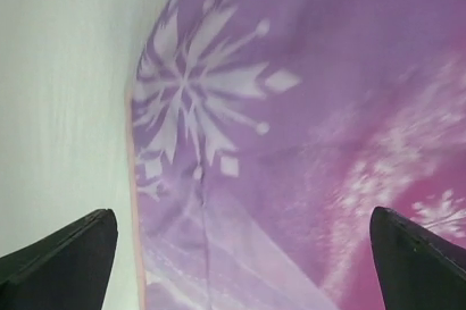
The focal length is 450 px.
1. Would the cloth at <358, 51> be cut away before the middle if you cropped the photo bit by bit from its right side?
Yes
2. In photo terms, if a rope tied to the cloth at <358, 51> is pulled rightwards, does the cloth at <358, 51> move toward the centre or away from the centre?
Away from the centre
